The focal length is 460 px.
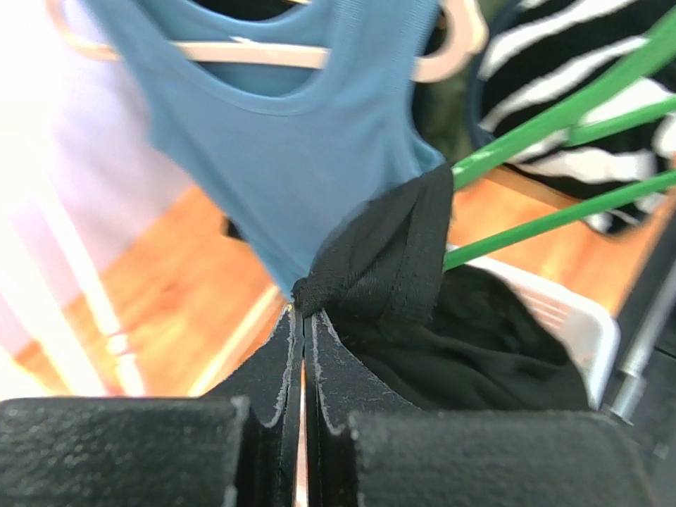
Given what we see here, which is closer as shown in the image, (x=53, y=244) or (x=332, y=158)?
(x=332, y=158)

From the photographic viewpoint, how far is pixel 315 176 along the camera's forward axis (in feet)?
1.58

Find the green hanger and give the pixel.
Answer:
(527, 131)

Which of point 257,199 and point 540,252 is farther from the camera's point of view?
point 540,252

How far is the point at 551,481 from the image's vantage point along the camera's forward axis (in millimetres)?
31

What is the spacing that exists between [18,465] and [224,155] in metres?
0.51

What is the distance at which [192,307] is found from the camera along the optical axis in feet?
2.36

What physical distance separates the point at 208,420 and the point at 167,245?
821 millimetres

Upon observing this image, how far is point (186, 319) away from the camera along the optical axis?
2.330ft

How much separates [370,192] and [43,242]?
530 mm

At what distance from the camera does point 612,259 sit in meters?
0.67

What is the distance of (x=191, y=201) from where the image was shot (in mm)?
847

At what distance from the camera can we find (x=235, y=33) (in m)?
0.39

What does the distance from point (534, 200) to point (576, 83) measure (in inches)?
7.31

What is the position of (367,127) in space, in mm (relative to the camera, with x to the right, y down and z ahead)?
(24, -109, 398)

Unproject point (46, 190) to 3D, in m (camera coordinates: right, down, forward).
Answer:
(-0.429, -0.093, 0.640)

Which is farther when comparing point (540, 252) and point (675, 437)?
point (540, 252)

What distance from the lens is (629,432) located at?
1.803 feet
